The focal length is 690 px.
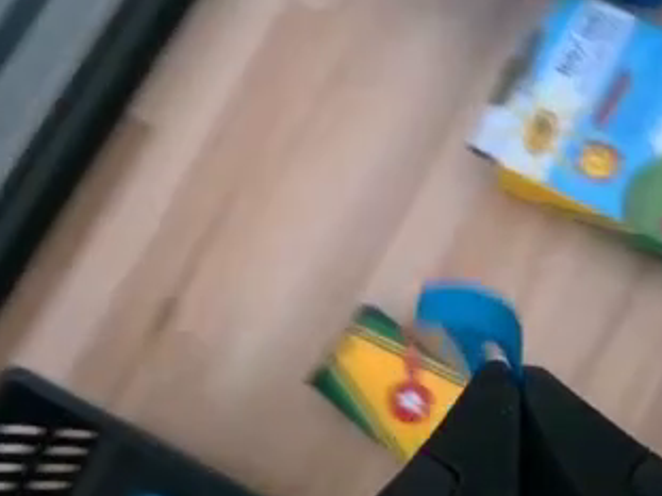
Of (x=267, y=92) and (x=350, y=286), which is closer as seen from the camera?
(x=350, y=286)

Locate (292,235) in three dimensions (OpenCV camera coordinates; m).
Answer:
(-0.014, -0.005, 0.283)

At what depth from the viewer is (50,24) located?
57.30 inches

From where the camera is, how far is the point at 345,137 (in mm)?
287

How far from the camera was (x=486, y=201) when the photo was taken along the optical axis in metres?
0.262

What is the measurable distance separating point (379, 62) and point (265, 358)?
0.129 meters

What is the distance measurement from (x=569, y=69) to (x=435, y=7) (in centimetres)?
7.6

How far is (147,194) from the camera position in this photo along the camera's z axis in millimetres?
308

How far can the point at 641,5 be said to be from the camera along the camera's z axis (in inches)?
10.26

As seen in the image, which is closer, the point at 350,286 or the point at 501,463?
the point at 501,463

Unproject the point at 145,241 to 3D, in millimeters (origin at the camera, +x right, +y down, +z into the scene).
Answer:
(-75, -2, 303)

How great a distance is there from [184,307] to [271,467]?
0.074 metres

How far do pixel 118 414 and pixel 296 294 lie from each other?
0.085m

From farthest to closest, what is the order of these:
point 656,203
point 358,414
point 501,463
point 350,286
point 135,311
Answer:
1. point 135,311
2. point 350,286
3. point 358,414
4. point 656,203
5. point 501,463

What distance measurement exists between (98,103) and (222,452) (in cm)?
15.3

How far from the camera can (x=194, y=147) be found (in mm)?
307

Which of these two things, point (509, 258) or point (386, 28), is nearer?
point (509, 258)

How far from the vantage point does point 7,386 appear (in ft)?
0.789

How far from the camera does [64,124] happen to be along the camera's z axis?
30.7cm

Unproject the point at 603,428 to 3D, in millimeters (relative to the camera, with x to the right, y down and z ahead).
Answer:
(32, 21, 76)

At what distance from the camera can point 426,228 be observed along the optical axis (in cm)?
26.7

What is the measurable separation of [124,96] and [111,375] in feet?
0.390

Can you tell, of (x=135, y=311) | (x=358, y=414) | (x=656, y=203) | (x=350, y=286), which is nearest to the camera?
(x=656, y=203)
